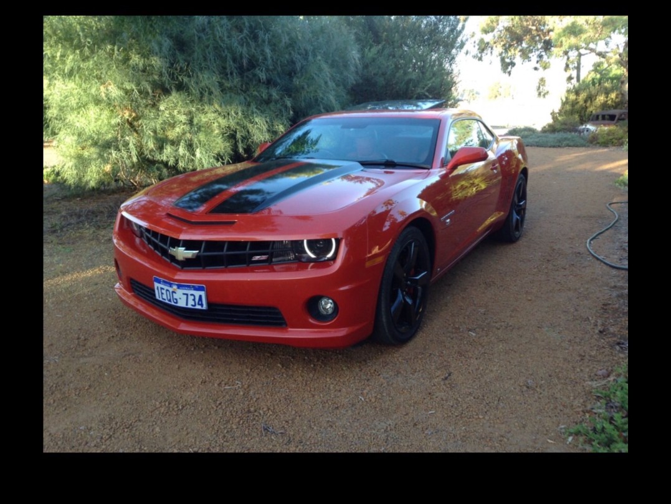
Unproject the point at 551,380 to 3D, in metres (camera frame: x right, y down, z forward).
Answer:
(1.17, 0.70, 2.89)

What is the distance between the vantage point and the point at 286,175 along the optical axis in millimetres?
3549

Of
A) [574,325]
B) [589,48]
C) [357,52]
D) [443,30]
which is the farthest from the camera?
[589,48]

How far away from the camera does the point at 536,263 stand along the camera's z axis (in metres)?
4.89

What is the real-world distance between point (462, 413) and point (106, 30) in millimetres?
6347

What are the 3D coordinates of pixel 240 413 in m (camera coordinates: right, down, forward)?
(-0.47, 0.80, 2.66)

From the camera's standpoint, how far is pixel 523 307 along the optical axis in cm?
389

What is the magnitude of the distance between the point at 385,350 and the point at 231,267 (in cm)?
110

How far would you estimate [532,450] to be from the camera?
2343mm

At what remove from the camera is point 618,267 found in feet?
15.0

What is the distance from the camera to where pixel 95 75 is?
6846 millimetres

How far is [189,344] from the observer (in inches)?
132

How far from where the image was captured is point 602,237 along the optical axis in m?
5.56

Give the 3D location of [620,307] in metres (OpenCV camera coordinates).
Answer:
(2.03, 0.40, 3.81)

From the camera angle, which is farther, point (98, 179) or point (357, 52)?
point (357, 52)

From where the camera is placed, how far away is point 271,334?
2850 mm

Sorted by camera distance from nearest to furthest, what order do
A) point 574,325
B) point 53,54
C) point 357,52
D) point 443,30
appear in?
1. point 574,325
2. point 53,54
3. point 357,52
4. point 443,30

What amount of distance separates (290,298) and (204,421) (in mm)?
731

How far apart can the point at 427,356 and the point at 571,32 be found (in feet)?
67.5

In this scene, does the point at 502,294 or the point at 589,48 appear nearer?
the point at 502,294

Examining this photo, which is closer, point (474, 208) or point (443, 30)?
point (474, 208)

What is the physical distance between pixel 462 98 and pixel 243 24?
30.3 feet

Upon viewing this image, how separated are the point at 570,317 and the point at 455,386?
1.30 meters
